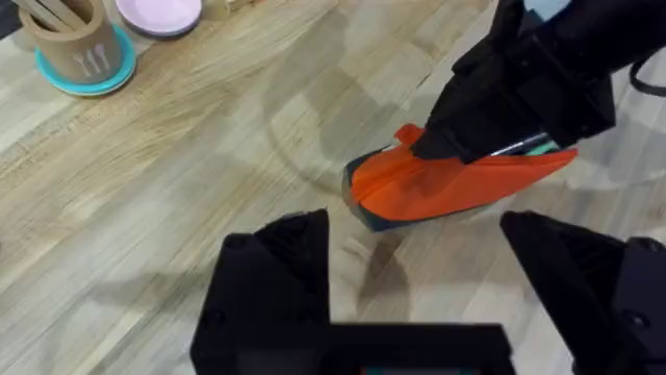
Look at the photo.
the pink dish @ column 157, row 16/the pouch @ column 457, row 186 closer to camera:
pouch
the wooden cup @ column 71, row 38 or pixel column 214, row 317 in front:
pixel column 214, row 317
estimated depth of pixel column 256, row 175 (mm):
366
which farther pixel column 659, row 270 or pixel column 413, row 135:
pixel column 413, row 135
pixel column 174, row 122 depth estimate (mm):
361
